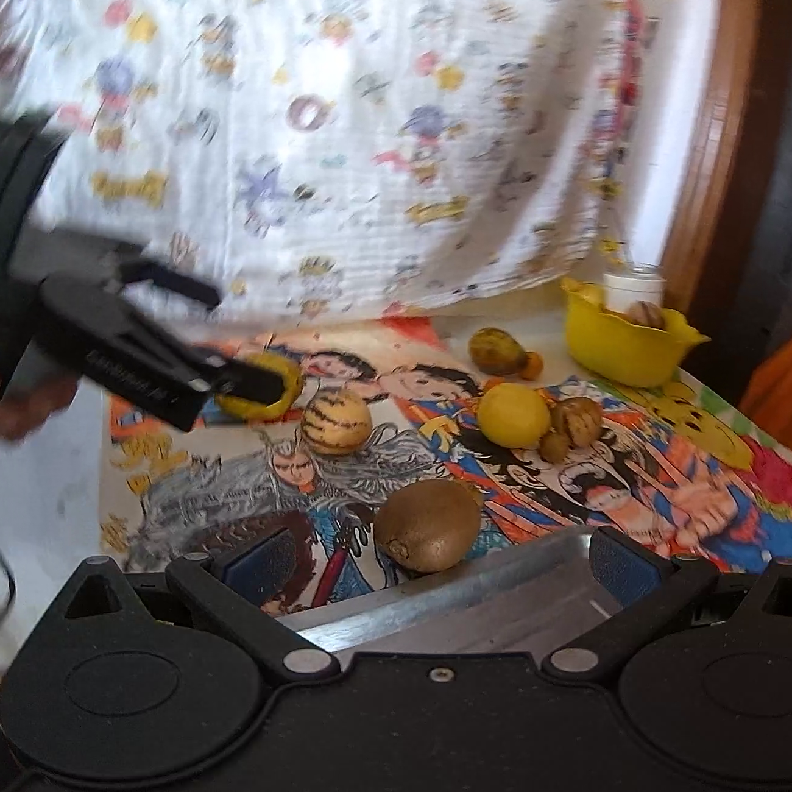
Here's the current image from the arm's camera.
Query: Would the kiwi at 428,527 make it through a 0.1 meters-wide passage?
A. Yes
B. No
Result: A. Yes
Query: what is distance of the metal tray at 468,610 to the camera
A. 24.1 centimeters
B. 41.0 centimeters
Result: A. 24.1 centimeters
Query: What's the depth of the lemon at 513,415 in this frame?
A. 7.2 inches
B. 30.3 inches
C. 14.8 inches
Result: C. 14.8 inches
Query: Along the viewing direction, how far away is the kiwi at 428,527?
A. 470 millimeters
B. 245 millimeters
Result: B. 245 millimeters
